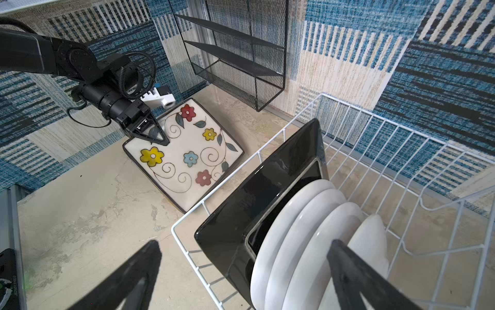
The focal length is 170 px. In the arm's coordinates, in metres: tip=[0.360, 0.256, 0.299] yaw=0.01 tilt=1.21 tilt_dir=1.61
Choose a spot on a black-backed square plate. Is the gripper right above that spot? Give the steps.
Black-backed square plate: pixel (267, 193)
Where the gripper would land: (253, 289)
Error right in the image ~ 0.023 m
Error up in the image ~ 0.077 m
Image right, in the arm's axes = (cos(yaw), sin(yaw)) = (cos(0.01), sin(0.01)) = (1.000, 0.010)
Image up, in the arm's axes = (-sin(yaw), cos(yaw)) = (-0.010, 1.000)
Move = error right * image right + error up * image up = 0.023 * (1.000, 0.010) + 0.077 * (-0.010, 1.000) = (0.022, 0.077) m
New position = tip + move = (0.360, 0.256) + (0.022, 0.077) = (0.382, 0.333) m
Length of the move = sqrt(0.022**2 + 0.077**2) = 0.080 m
Lined up (within 0.02 m)? 0.080 >= 0.02, so no
